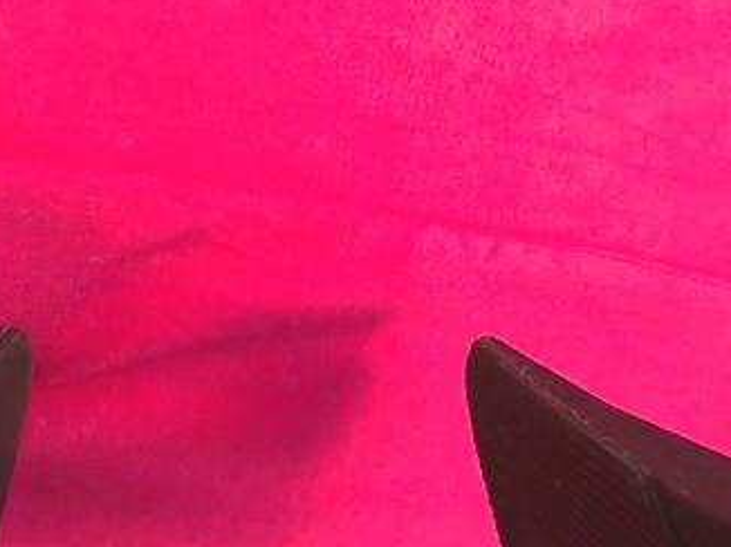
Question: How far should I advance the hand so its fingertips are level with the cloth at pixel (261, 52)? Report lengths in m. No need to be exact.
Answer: 0.04

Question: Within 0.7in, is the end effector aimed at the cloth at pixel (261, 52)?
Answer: No.

